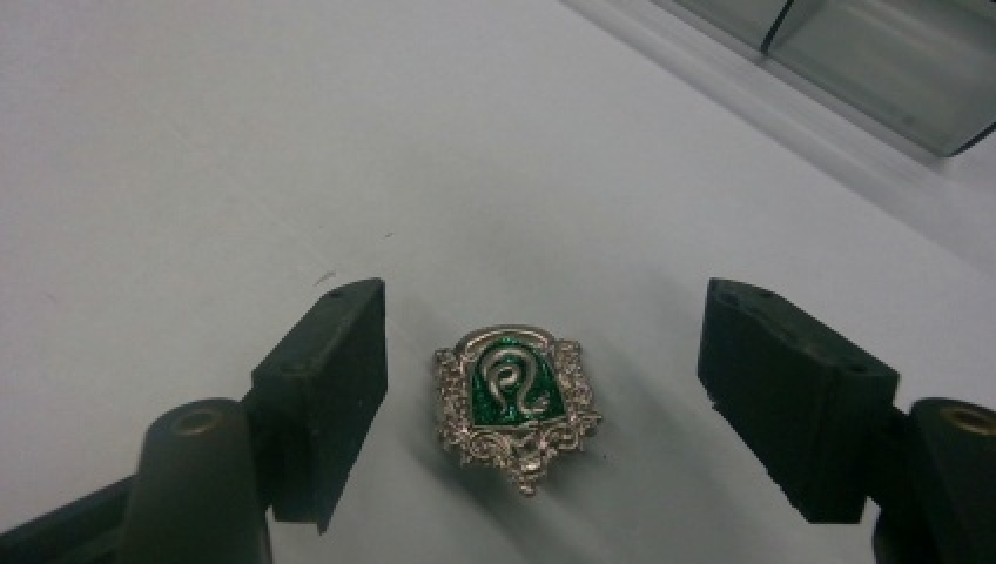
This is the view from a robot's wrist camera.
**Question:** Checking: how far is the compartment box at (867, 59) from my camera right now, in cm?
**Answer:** 16.2

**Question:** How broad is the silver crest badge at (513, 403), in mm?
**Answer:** 34

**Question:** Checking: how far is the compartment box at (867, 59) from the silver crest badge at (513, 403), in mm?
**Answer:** 160

